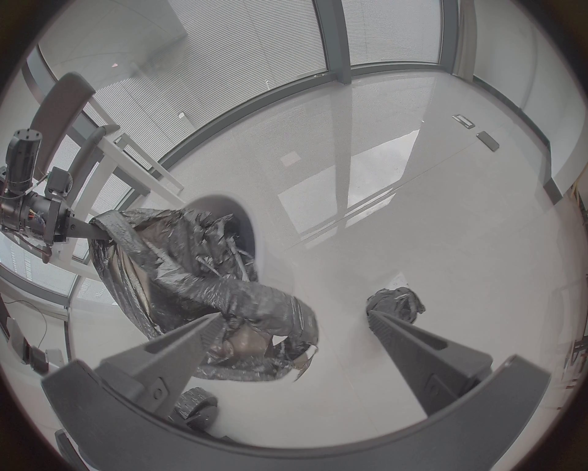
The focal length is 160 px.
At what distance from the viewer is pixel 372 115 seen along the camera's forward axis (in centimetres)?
56.3

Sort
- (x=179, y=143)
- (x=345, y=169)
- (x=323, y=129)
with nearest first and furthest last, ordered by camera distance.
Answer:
(x=345, y=169) → (x=323, y=129) → (x=179, y=143)

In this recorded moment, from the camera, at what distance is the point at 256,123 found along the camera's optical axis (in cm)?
74.4

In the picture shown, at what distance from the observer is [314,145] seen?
0.561 metres

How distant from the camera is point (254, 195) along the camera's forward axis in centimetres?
53.4

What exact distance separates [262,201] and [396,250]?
420mm

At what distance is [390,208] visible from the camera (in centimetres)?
39.3

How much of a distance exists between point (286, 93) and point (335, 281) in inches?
41.87

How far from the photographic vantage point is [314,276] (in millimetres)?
380

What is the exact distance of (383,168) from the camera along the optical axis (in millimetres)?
447

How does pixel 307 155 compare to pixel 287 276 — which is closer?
pixel 287 276

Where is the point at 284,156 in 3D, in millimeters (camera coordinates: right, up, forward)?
(-36, 306, 575)

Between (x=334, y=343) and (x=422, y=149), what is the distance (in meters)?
0.687

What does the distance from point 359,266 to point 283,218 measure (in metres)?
0.250

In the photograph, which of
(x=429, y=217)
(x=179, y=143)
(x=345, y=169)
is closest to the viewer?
(x=429, y=217)

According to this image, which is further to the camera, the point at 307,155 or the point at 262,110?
the point at 262,110

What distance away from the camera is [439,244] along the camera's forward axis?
0.321 metres

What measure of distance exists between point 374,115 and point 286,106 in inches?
19.16

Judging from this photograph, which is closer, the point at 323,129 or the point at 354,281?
the point at 354,281

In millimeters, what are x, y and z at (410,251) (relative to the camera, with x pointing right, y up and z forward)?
(291, -39, 339)

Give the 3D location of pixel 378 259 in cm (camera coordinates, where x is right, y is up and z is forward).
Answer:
(20.5, -5.7, 35.5)

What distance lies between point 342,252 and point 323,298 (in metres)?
0.121

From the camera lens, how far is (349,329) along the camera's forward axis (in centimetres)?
31.3
